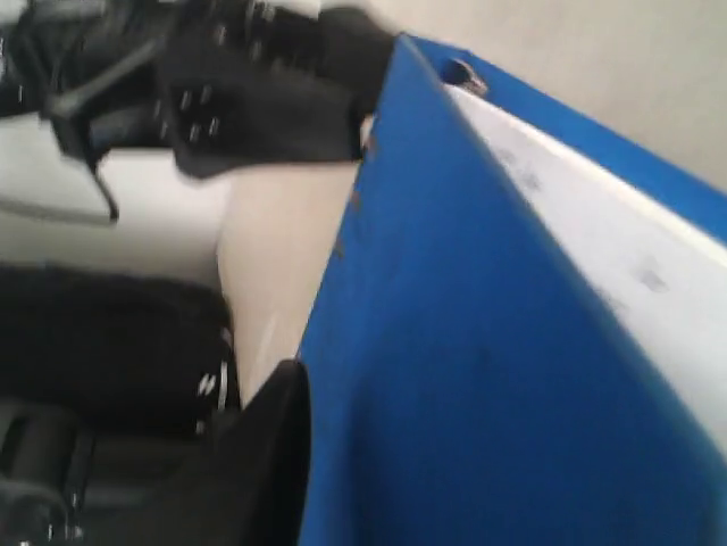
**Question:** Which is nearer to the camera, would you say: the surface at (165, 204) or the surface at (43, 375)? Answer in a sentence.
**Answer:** Between the surface at (165, 204) and the surface at (43, 375), the one closer to the camera is the surface at (43, 375).

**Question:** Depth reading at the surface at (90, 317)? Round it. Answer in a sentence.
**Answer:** The photo places the surface at (90, 317) at a depth of 52 cm.

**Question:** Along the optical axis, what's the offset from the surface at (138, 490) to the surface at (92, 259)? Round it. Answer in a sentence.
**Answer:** The difference in camera distance, the surface at (92, 259) minus the surface at (138, 490), is 34 cm.

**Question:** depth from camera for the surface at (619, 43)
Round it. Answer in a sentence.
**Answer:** The distance from the camera to the surface at (619, 43) comes out to 18 cm.

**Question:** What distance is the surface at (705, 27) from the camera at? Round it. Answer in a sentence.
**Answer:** The photo places the surface at (705, 27) at a depth of 16 cm.

